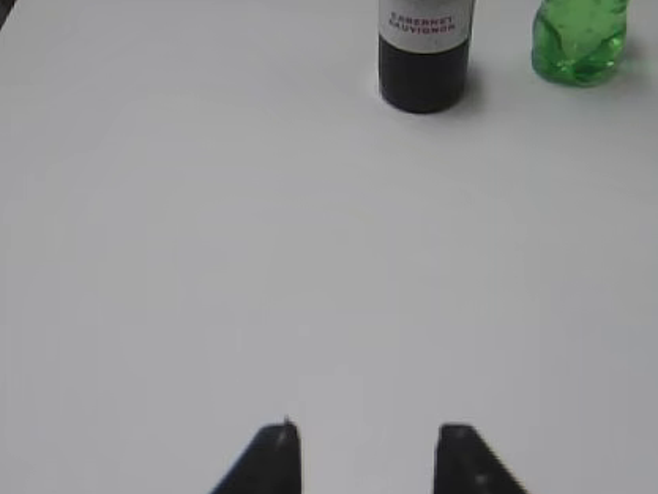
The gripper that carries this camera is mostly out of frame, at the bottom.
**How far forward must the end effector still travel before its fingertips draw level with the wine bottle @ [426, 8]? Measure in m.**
0.429

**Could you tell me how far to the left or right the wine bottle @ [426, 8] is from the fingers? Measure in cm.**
4.3 right

